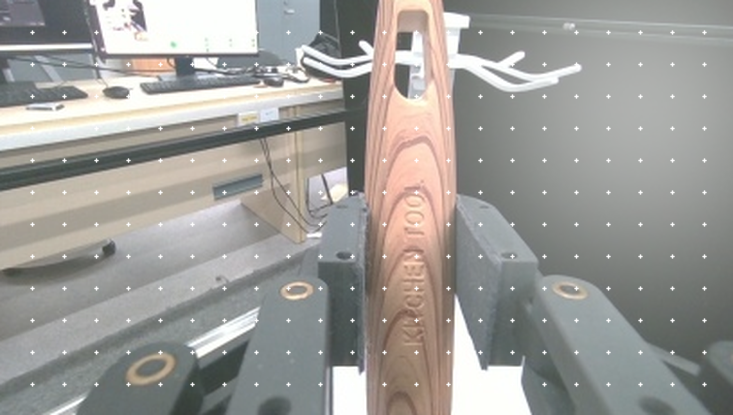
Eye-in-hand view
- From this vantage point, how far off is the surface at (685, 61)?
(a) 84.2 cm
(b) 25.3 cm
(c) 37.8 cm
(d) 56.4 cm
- a
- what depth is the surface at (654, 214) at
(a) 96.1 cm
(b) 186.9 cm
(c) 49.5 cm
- a
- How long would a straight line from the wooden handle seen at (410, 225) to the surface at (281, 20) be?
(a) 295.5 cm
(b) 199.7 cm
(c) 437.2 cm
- c
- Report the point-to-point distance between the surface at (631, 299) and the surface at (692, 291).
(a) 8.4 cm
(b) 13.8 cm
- b
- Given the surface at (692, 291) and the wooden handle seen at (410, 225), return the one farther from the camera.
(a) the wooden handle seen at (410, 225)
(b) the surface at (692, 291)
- b
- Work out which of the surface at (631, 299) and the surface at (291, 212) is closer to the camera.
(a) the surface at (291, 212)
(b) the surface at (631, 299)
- b
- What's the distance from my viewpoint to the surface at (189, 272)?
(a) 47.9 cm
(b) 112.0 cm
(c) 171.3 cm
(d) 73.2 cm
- c
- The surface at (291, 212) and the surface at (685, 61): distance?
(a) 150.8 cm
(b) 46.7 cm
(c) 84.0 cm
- a
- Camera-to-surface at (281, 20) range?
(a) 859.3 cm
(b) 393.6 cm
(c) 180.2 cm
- b
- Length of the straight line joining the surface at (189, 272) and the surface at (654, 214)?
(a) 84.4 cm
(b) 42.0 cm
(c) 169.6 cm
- c
